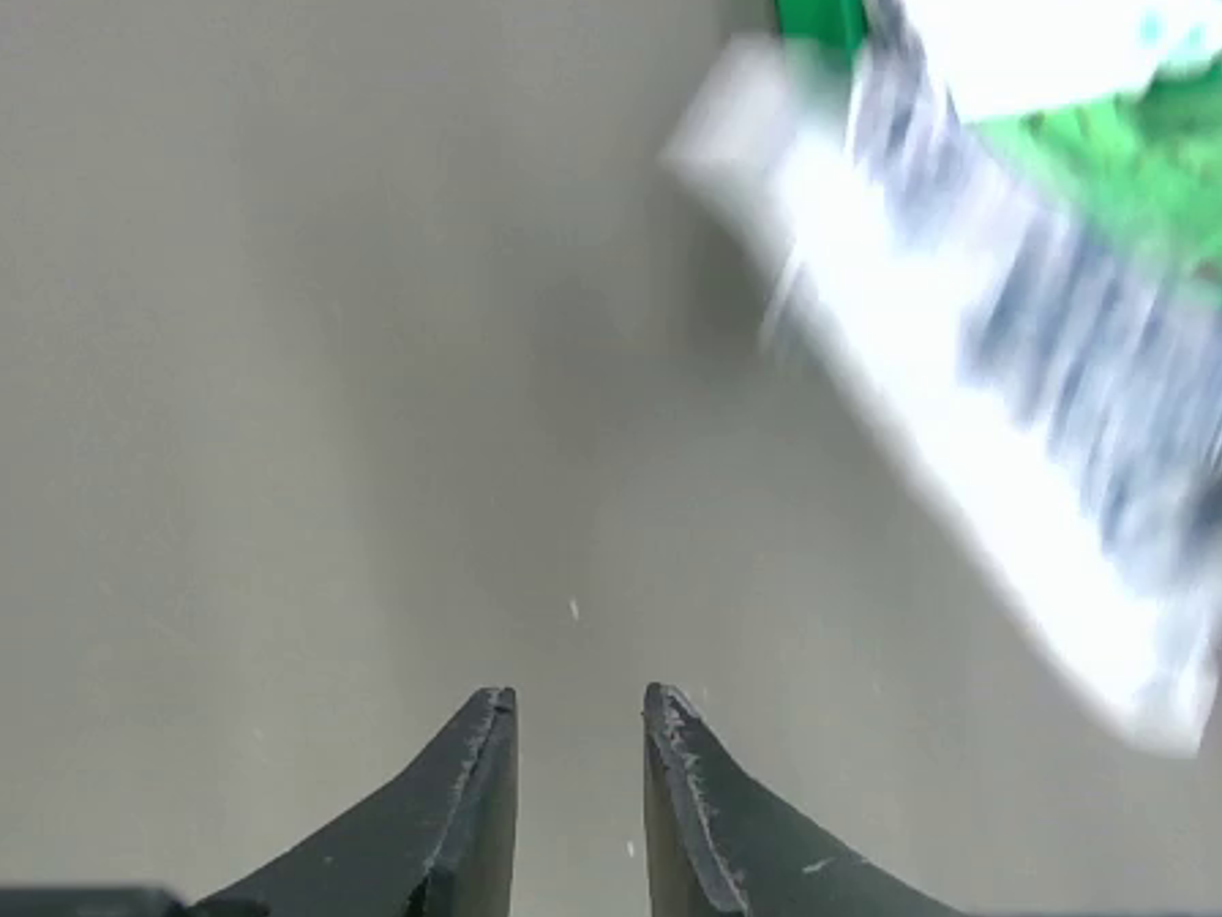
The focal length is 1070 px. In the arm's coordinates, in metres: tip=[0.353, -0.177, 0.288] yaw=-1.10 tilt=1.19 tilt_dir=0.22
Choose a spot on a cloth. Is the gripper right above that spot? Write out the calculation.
Cloth: pixel (1067, 397)
Going straight down, the gripper lands at: (190, 790)
Error right in the image: about 0.148 m
Error up in the image: about 0.085 m
Image right, in the arm's axes = (cos(yaw), sin(yaw)) = (cos(-1.10), sin(-1.10)) = (0.454, -0.891)
Image up, in the arm's axes = (-sin(yaw), cos(yaw)) = (0.891, 0.454)
Move = error right * image right + error up * image up = 0.148 * (0.454, -0.891) + 0.085 * (0.891, 0.454) = (0.143, -0.093) m
New position = tip + move = (0.353, -0.177) + (0.143, -0.093) = (0.496, -0.270) m
Distance to move = sqrt(0.143^2 + (-0.093)^2) = 0.171 m
Lined up (within 0.02 m)? 0.171 >= 0.02, so no
